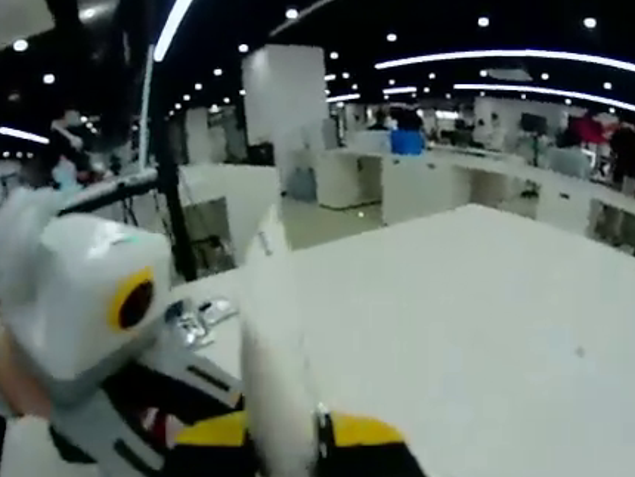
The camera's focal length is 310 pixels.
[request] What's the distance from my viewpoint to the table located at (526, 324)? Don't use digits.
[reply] Three hundred sixteen millimetres
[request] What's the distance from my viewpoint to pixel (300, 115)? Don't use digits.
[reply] Four thousand ninety-six millimetres
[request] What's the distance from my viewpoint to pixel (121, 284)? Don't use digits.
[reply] Ninety-three millimetres
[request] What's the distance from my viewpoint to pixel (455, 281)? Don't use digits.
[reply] Four hundred thirty-five millimetres
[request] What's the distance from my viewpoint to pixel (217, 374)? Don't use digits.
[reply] One hundred fifty-four millimetres
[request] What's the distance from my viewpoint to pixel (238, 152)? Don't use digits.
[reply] Four thousand eight hundred one millimetres
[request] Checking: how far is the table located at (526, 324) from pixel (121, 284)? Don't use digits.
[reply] Four hundred twelve millimetres
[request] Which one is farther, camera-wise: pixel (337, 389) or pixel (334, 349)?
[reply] Pixel (334, 349)
